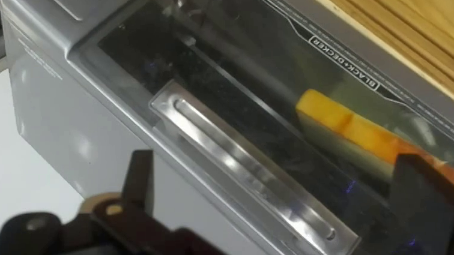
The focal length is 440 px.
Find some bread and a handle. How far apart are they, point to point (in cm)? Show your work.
Bread: pixel (353, 131), depth ≈ 30.6 cm
Handle: pixel (253, 171), depth ≈ 22.6 cm
Offset across the image ≈ 8.2 cm
Depth offset = 30.6 - 22.6 = 8.0 cm
Total distance = √(offset across the image² + depth offset²) = √(8.2² + 8.0²) = 11.5 cm
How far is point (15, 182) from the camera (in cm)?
57.9
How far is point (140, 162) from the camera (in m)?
0.145
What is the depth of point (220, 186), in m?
0.268
